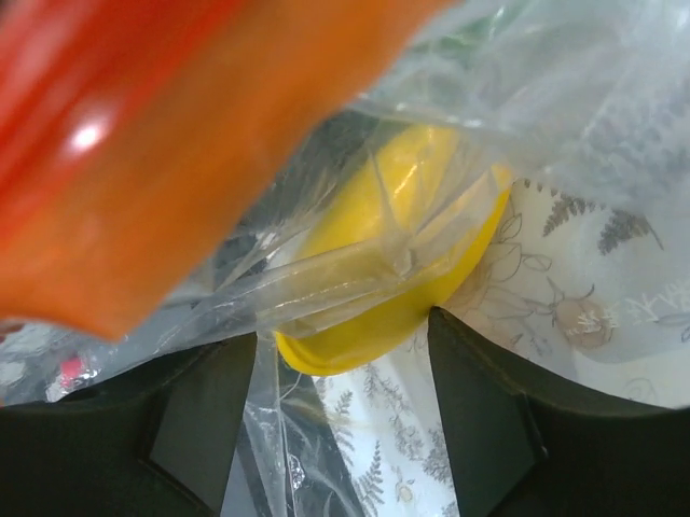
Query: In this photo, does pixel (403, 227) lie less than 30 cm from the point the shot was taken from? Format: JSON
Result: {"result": true}
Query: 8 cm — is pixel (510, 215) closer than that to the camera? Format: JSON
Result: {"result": false}
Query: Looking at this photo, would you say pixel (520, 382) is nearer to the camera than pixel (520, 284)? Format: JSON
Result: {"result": true}
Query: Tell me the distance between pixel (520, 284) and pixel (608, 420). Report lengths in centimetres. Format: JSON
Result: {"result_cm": 11.7}
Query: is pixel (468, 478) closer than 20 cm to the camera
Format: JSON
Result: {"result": true}
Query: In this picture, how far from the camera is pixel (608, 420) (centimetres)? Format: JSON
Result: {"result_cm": 4.7}
